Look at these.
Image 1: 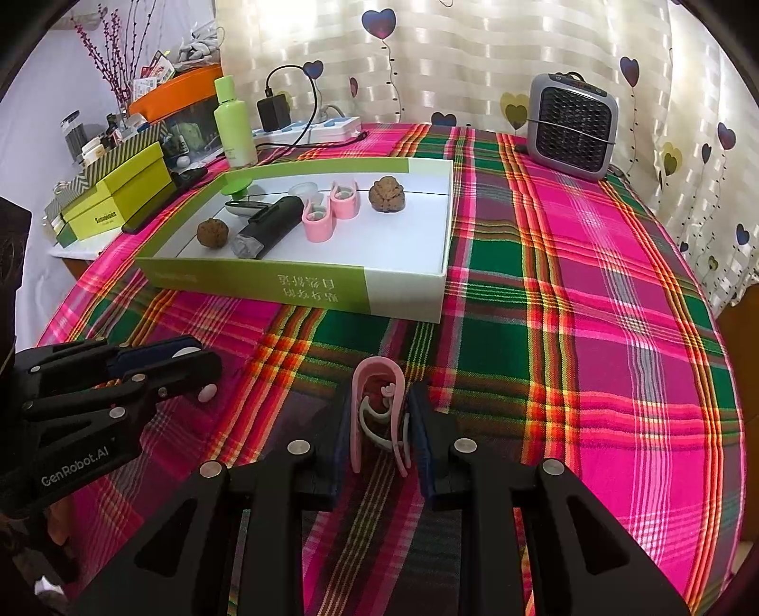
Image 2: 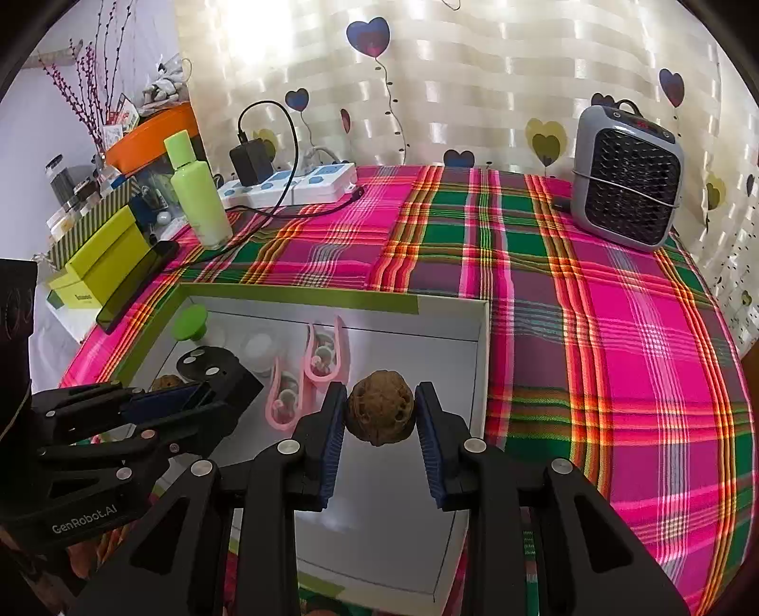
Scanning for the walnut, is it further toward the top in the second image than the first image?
no

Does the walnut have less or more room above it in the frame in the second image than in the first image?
more

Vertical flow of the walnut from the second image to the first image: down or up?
up

